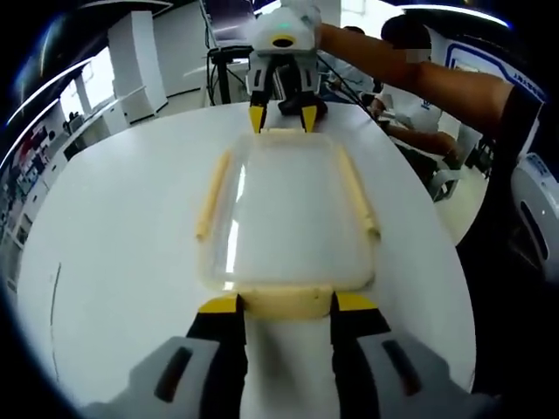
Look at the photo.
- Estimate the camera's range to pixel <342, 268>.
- 13.8 cm
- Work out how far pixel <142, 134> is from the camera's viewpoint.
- 32.7 cm
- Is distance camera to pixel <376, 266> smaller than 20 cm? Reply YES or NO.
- YES
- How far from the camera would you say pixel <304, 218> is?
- 17.0 cm
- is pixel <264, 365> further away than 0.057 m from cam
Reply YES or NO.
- YES
